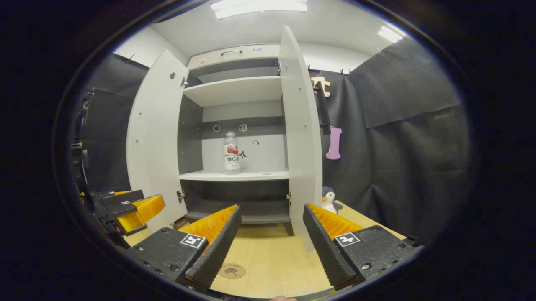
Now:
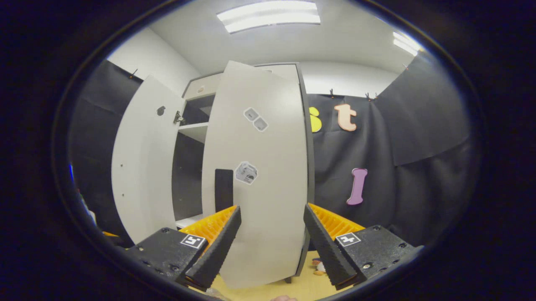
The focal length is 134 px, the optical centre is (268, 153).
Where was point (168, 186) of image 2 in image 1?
[175, 137]
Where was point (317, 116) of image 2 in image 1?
hidden
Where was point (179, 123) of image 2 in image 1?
[184, 86]
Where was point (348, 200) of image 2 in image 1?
[327, 155]
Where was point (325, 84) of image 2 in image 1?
hidden
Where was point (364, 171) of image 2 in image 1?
[339, 130]
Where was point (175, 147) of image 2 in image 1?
[181, 106]
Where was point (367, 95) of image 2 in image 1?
[341, 71]
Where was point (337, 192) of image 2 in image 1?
hidden
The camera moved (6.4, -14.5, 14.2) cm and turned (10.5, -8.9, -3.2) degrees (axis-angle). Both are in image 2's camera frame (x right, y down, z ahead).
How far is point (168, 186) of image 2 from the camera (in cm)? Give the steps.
Match in image 1: (175, 137)
Lens distortion: too large to triangulate
Depth ≈ 39.0 cm
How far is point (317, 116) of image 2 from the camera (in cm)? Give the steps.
Match in image 1: hidden, so can't triangulate
Depth ≈ 93.9 cm
